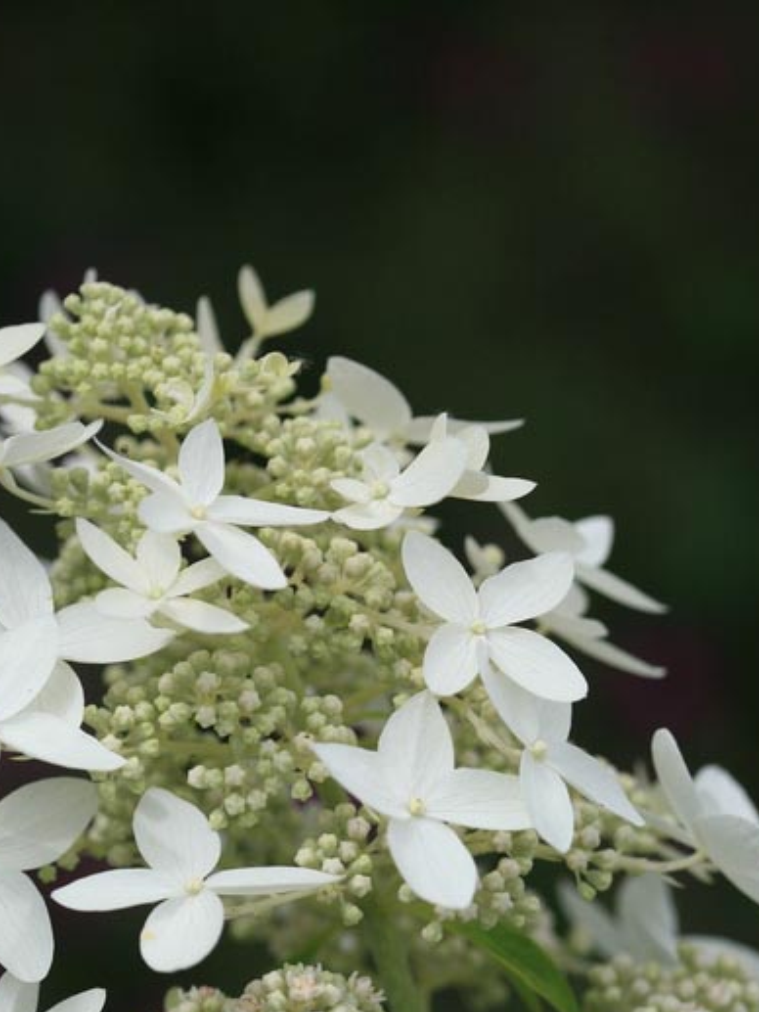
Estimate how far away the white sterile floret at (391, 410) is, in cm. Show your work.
Endpoints: (327, 360), (518, 429)
True size ≈ 2.7 cm
Size in the image = √((518 - 327)² + (429 - 360)²) = 203 px
Focal length ≈ 3910 px
Depth = focal length × true size / size in the image = 3910 × 2.7 / 203 = 52.0 cm
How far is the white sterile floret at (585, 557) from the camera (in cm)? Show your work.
Endpoints: (506, 505), (665, 613)
True size ≈ 2.6 cm
Size in the image = √((665 - 506)² + (613 - 505)²) = 192 px
Depth = focal length × true size / size in the image = 3910 × 2.6 / 192 = 52.9 cm
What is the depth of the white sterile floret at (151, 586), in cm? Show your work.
Endpoints: (76, 523), (246, 628)
True size ≈ 2.4 cm
Size in the image = √((246 - 76)² + (628 - 523)²) = 200 px
Depth = focal length × true size / size in the image = 3910 × 2.4 / 200 = 46.9 cm
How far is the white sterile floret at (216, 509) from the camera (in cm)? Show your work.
Endpoints: (108, 451), (281, 590)
True size ≈ 2.7 cm
Size in the image = √((281 - 108)² + (590 - 451)²) = 222 px
Depth = focal length × true size / size in the image = 3910 × 2.7 / 222 = 47.6 cm
